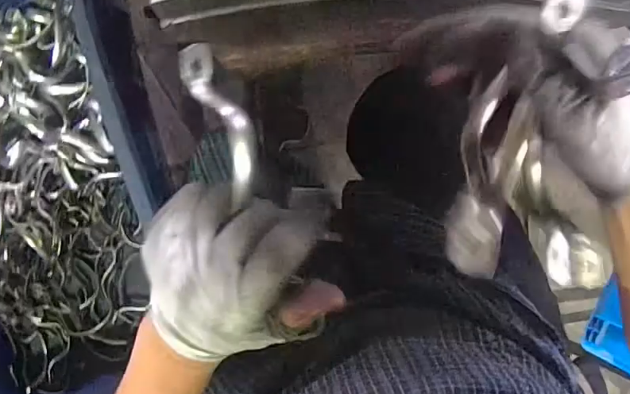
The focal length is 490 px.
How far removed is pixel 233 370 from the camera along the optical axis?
0.42m

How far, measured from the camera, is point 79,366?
570 mm

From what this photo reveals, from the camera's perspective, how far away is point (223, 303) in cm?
21.4

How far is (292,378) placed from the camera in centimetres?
40.0

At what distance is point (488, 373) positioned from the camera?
0.33m
